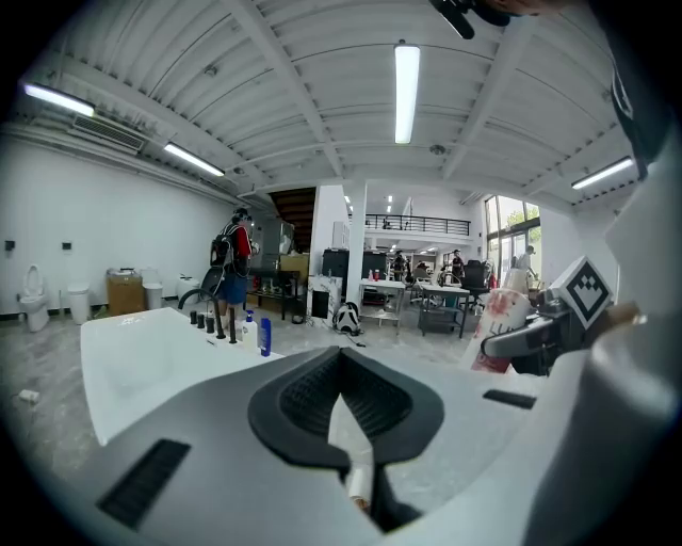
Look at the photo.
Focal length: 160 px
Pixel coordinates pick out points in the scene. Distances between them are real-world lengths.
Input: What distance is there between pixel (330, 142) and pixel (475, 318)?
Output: Looks like 3.88 m.
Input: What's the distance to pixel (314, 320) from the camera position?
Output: Approximately 2.53 m.
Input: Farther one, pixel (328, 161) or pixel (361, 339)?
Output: Pixel (328, 161) is the farther one.
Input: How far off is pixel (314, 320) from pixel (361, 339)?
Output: About 0.82 m apart.
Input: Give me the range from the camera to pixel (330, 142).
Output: Somewhere near 1.85 m.
